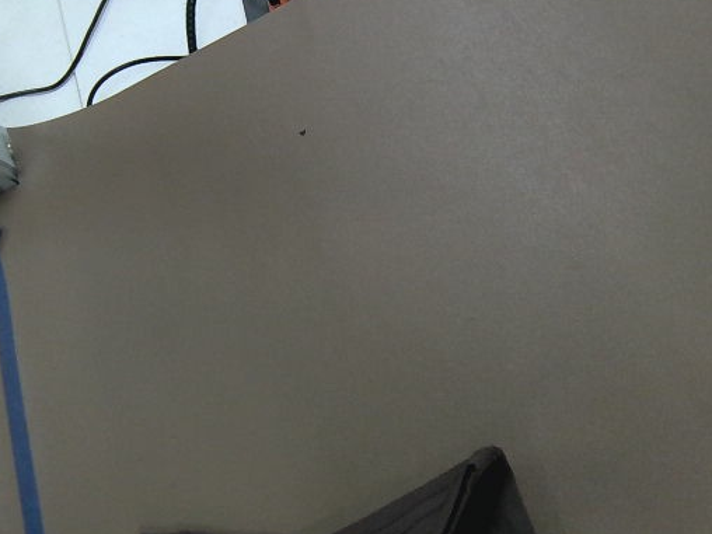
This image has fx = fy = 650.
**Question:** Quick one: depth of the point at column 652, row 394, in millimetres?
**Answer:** 248 mm.

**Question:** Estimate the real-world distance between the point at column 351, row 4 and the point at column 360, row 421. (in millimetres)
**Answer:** 213 mm.

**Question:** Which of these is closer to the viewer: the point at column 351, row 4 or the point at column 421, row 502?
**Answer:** The point at column 421, row 502.

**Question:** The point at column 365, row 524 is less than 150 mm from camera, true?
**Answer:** No.

